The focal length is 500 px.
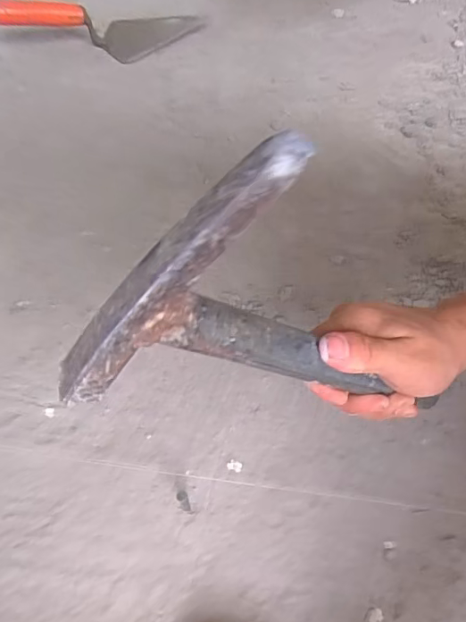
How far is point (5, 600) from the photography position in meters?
0.42

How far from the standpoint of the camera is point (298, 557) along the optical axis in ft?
1.37

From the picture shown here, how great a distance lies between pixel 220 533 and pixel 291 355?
0.821 feet

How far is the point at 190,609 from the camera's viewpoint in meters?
0.40

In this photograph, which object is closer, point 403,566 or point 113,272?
point 403,566

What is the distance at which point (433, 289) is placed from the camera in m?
0.56

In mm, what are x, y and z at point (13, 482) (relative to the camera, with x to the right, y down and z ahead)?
(-201, 161, 474)

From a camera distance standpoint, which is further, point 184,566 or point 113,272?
point 113,272

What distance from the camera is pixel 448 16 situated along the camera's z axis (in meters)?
0.87

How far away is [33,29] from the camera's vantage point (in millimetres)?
818

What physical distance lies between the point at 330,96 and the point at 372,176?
0.17m

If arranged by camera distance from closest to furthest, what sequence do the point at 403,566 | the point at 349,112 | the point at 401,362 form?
the point at 401,362 < the point at 403,566 < the point at 349,112

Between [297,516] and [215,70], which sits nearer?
[297,516]

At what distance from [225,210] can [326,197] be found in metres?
0.51

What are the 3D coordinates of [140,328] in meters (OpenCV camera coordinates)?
(-0.039, 0.009, 0.220)

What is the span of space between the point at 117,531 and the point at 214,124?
56.4 cm

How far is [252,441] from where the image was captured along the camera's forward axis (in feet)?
1.57

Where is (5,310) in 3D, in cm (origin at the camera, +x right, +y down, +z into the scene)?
(-25.0, 0.3, 58.4)

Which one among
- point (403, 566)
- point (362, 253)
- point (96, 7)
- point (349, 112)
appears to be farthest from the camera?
point (96, 7)

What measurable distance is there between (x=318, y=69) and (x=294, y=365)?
69.0 centimetres

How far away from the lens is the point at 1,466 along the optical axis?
48.4cm

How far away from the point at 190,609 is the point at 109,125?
2.058 feet

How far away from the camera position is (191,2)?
3.043 ft
